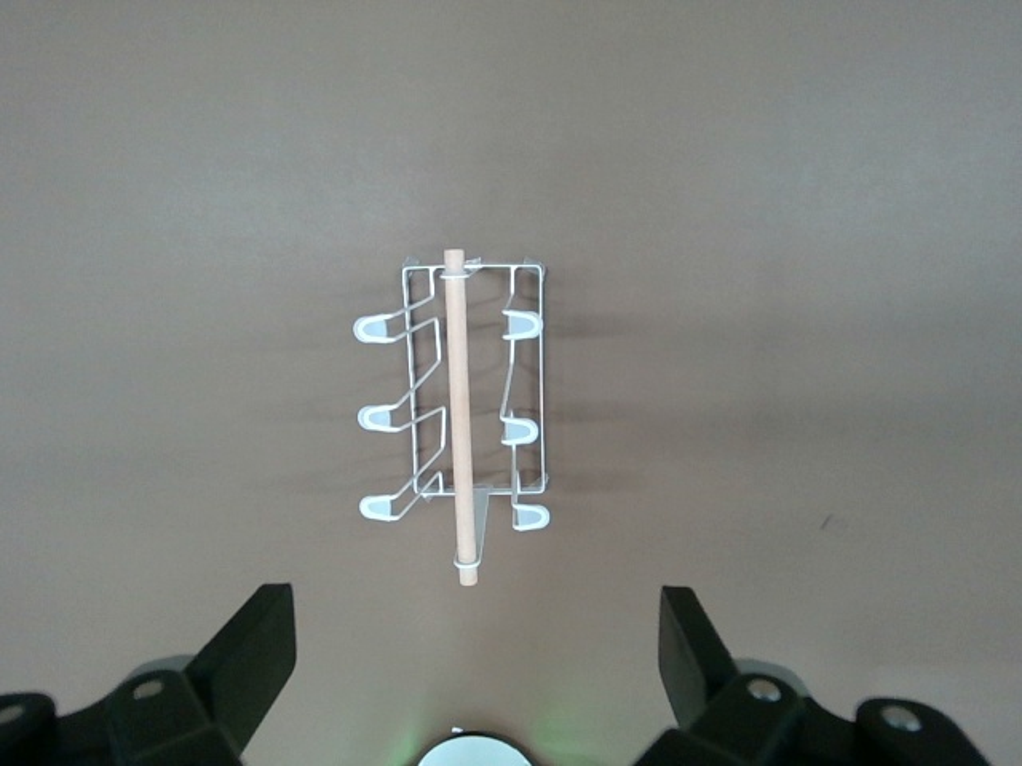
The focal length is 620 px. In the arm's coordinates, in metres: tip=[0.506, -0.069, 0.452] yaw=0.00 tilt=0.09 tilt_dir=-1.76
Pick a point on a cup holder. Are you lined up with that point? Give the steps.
Cup holder: at (455, 407)
Where the gripper would land: (513, 374)
Offset right in the picture ~ -0.036 m
Offset up in the picture ~ 0.002 m
Picture right, in the arm's axes = (cos(yaw), sin(yaw)) = (cos(0.00), sin(0.00)) = (1.000, 0.000)
Picture up, in the arm's axes = (-sin(yaw), cos(yaw)) = (0.000, 1.000)
Move = offset right * picture right + offset up * picture up = -0.036 * (1.000, 0.000) + 0.002 * (0.000, 1.000) = (-0.036, 0.002) m
Goal = tip + move = (0.506, -0.069) + (-0.036, 0.002) = (0.470, -0.067) m
Length of the move = sqrt((-0.036)**2 + 0.002**2) = 0.036 m
Lined up (within 0.02 m)? 0.036 >= 0.02, so no
